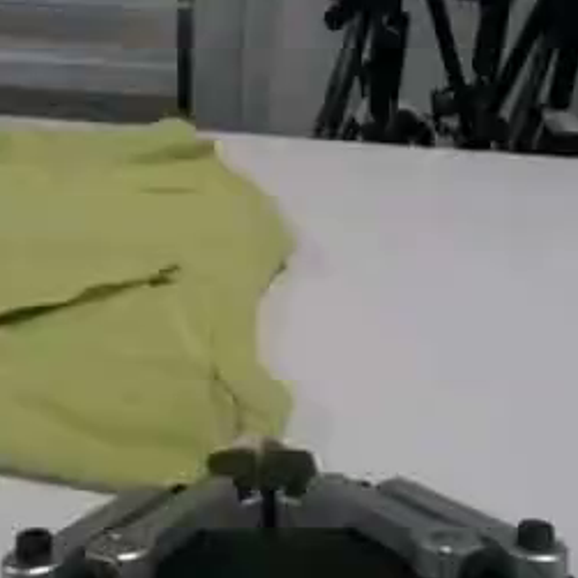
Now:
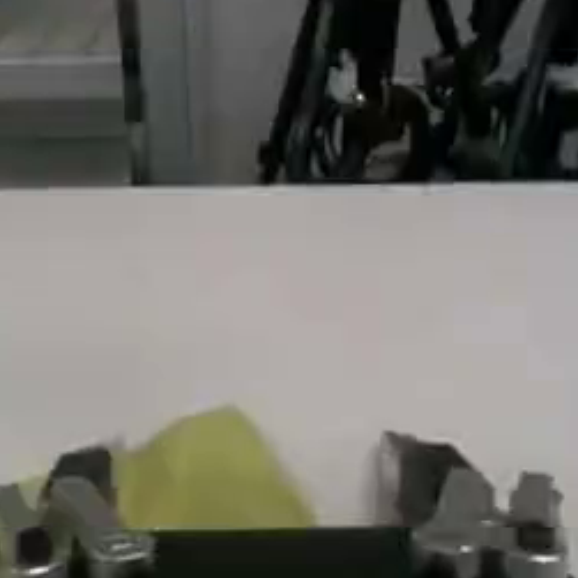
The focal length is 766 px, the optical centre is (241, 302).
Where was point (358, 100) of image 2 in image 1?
[369, 120]
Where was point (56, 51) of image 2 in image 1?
[129, 58]
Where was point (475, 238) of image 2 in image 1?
[368, 173]
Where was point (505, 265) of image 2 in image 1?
[379, 187]
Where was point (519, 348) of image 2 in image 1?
[362, 222]
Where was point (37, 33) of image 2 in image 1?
[117, 45]
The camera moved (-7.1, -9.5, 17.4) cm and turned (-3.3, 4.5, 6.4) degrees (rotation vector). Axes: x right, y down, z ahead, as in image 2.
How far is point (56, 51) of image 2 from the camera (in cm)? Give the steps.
Match in image 1: (129, 58)
Lens distortion: small
With the camera's turn undone = (129, 58) rotated by (3.3, -4.5, -6.4) degrees = (34, 22)
Parallax in y = 22 − 51 = -29 px
Pixels from centre = 22 − 302 = -280 px
Depth = (focal length × move down − pixels from centre × move ahead) ÷ parallax = (766 × (-9.5) − (-280) × 17.4) ÷ (-29) = (-7277 − (-4872)) ÷ (-29) = -2405 ÷ (-29) = 82.9 cm
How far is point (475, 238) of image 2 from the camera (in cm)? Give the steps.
Match in image 1: (368, 173)
Lens distortion: small
With the camera's turn undone = (368, 173) rotated by (3.3, -4.5, -6.4) degrees = (290, 118)
Parallax in x = 290 − 475 = -185 px
Pixels from centre = 290 − 241 = 49 px
Depth = (focal length × move right − pixels from centre × move ahead) ÷ parallax = (766 × (-7.1) − 49 × 17.4) ÷ (-185) = (-5438.6 − 852.6) ÷ (-185) = -6291.2 ÷ (-185) = 34.0 cm
